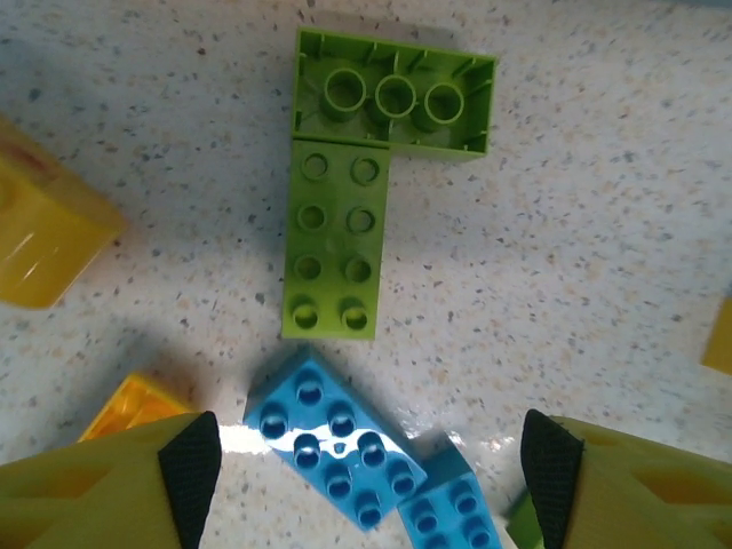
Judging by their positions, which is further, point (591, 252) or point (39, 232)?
point (591, 252)

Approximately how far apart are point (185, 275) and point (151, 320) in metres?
0.020

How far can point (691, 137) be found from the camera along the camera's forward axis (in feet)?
0.597

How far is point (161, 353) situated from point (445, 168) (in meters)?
0.123

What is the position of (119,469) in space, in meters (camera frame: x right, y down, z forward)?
(-0.037, 0.029, 0.066)

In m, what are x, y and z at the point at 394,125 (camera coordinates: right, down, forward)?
(0.009, -0.050, 0.150)

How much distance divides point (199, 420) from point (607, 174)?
173 mm

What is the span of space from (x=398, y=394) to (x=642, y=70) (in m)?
0.160

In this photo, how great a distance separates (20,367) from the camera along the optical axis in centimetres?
15.1

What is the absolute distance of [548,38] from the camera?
0.166 m

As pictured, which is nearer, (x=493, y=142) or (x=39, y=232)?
(x=39, y=232)

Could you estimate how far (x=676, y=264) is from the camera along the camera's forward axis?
18.9 cm

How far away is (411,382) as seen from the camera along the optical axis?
176 mm

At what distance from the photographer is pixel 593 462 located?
0.067 m

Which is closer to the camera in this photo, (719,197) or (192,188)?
(192,188)

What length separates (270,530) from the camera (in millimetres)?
174

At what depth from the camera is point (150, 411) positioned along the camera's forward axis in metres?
0.140

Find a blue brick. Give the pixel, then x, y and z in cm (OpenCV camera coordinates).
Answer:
[337, 452], at (-1.0, 6.2, 15.3)
